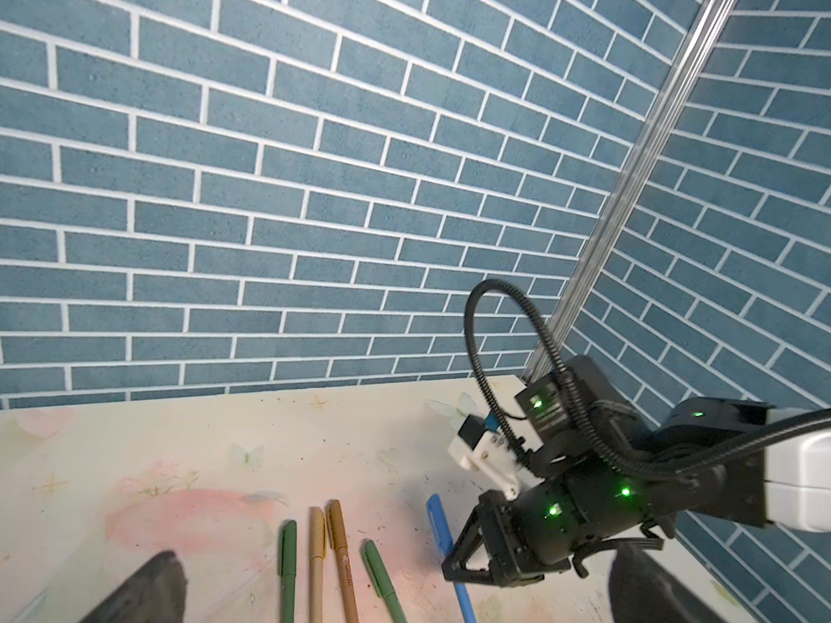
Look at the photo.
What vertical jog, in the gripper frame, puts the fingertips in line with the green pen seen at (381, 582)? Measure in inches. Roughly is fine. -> 14 in down
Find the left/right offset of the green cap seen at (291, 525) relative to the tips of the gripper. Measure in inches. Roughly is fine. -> 4 in to the left
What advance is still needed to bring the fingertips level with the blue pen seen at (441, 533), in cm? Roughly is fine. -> 27 cm
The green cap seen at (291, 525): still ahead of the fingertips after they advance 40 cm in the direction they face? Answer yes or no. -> No
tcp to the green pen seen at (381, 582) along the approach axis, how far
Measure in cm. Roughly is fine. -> 23 cm
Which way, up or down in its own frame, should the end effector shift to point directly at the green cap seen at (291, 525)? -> Down
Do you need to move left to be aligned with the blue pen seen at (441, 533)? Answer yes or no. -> No
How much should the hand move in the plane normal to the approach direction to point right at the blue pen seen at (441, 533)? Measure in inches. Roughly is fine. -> 2 in to the right and 13 in down
